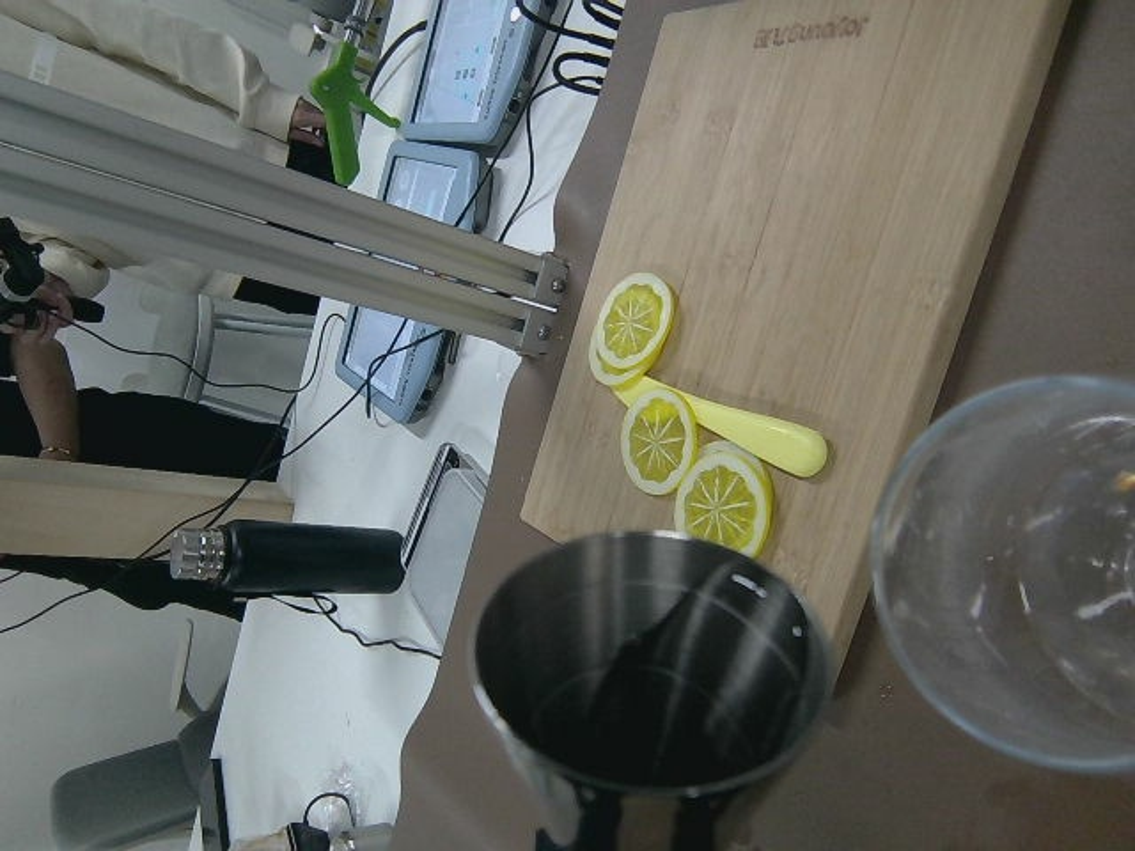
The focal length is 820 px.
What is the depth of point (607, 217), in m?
0.52
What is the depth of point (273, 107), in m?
1.23
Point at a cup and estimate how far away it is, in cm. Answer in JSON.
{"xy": [651, 672], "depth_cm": 18.4}
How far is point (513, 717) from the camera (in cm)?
16.6
